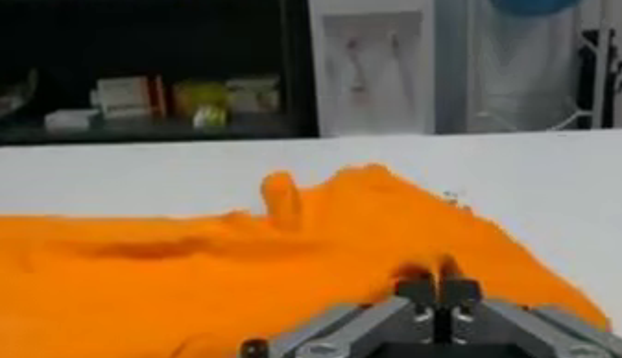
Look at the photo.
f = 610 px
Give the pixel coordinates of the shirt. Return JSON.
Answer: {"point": [87, 301]}
